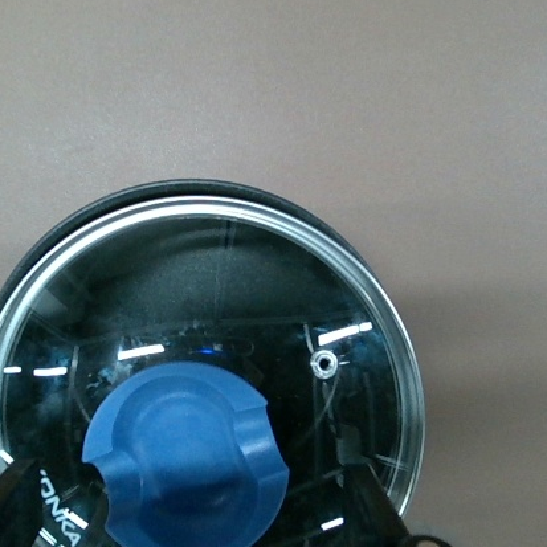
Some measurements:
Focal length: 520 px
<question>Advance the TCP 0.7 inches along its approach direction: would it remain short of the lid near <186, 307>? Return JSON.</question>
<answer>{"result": true}</answer>
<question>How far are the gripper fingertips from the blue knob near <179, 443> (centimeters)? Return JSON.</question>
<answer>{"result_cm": 1.4}</answer>
